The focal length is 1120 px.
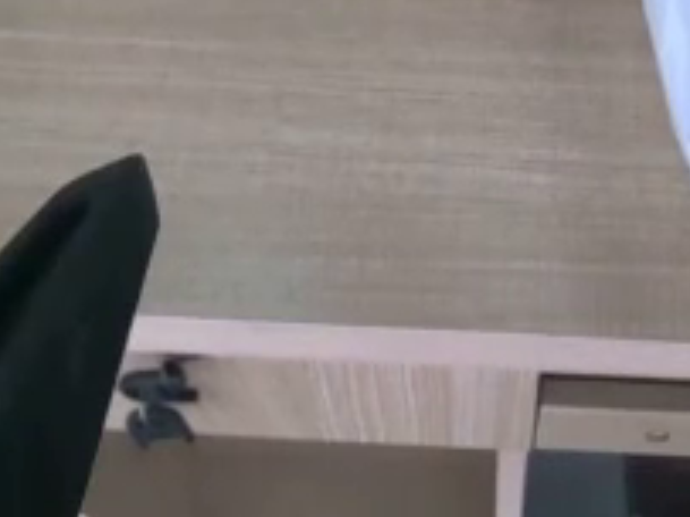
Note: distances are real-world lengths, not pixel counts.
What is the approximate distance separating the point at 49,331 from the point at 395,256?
313 mm

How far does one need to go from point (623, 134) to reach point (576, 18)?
0.211 feet

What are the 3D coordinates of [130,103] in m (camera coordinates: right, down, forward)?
(-0.084, -0.062, 0.459)

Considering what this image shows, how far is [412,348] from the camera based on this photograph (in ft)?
1.315

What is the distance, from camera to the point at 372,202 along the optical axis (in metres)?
0.426

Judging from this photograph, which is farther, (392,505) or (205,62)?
(392,505)

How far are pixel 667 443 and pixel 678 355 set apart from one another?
4.74 inches

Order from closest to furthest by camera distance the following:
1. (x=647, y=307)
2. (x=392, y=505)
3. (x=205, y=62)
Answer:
1. (x=647, y=307)
2. (x=205, y=62)
3. (x=392, y=505)

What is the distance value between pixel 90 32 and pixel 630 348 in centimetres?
25.9

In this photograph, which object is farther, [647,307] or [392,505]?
[392,505]

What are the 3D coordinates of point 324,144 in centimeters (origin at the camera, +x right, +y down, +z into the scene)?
(-0.7, -4.4, 44.1)

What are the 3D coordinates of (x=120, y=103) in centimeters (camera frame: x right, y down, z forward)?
(-8.8, -6.2, 45.9)

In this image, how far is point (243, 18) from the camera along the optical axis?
0.481 m

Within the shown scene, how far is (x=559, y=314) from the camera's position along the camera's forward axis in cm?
39.4

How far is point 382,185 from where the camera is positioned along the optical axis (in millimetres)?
429

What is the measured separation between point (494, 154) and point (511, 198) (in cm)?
2.2

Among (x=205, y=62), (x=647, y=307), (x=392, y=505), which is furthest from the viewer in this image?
(x=392, y=505)

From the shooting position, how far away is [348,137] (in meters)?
0.443

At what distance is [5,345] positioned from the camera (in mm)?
101

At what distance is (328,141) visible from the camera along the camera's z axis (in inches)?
17.41

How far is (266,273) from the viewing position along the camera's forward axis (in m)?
0.412

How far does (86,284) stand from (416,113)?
34.6 centimetres

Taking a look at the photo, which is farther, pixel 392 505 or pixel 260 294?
pixel 392 505
